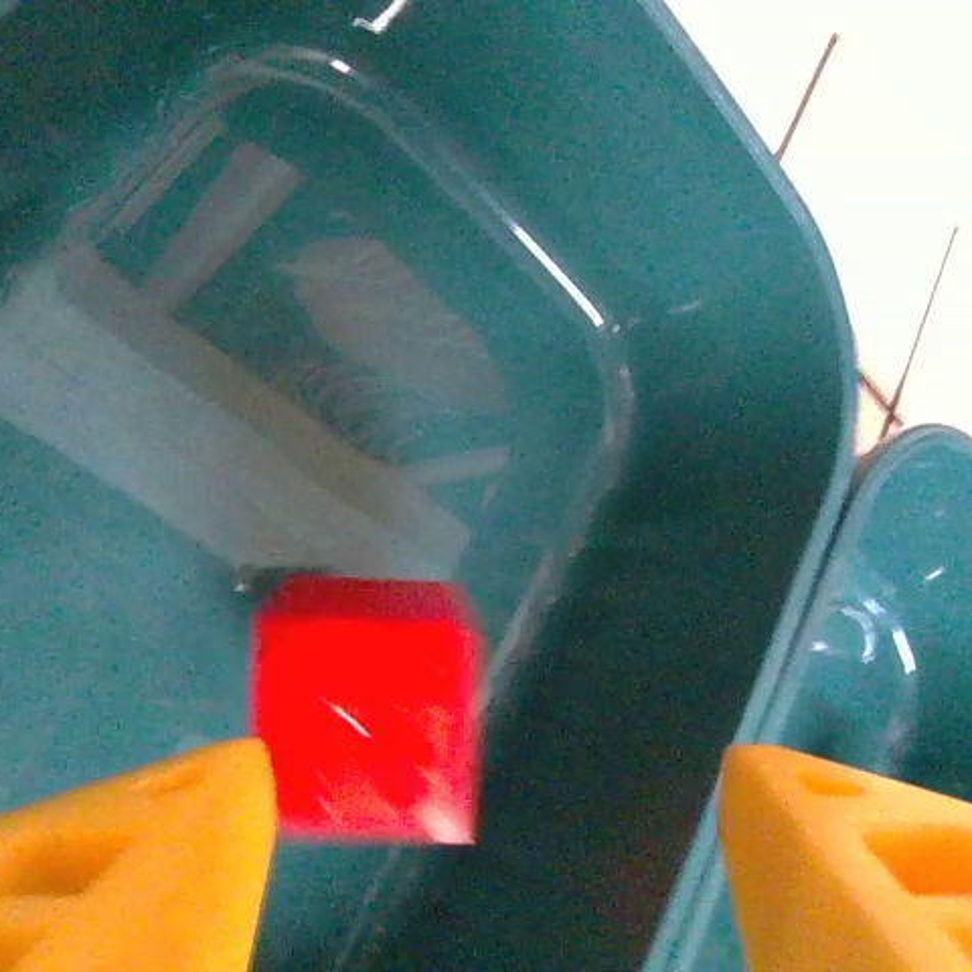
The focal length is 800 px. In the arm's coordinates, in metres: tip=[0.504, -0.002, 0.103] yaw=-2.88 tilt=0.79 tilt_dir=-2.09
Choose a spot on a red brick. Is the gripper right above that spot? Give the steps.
Red brick: pixel (367, 699)
Spot straight below the gripper: (366, 728)
Gap right in the image: about 0.000 m
Gap up in the image: about 0.004 m
Image right, in the arm's axes = (cos(yaw), sin(yaw)) = (cos(-2.88), sin(-2.88)) = (-0.966, -0.259)
Image up, in the arm's axes = (-sin(yaw), cos(yaw)) = (0.259, -0.966)
Move = gap right * image right + gap up * image up = 0.000 * (-0.966, -0.259) + 0.004 * (0.259, -0.966) = (0.001, -0.004) m
New position = tip + move = (0.504, -0.002) + (0.001, -0.004) = (0.505, -0.006) m
Distance to move = sqrt(0.001^2 + (-0.004)^2) = 0.004 m
Lined up (within 0.02 m)? 0.004 < 0.02, so yes
